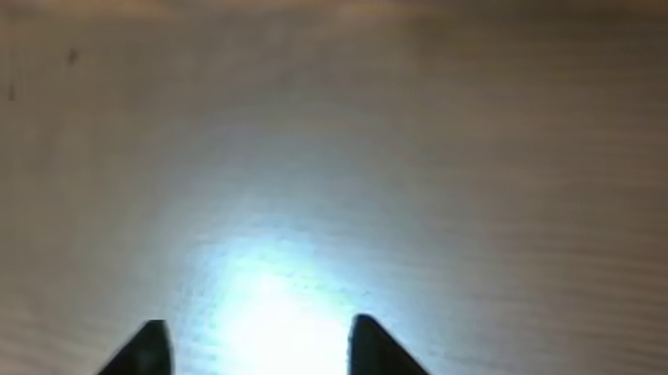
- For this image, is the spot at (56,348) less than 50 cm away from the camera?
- Yep
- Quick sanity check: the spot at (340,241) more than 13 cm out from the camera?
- Yep
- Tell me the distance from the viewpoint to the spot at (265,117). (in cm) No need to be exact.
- Roughly 22 cm
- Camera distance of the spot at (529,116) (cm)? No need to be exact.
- Roughly 21 cm
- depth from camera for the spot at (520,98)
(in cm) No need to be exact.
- Roughly 21 cm
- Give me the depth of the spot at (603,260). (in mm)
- Roughly 213 mm
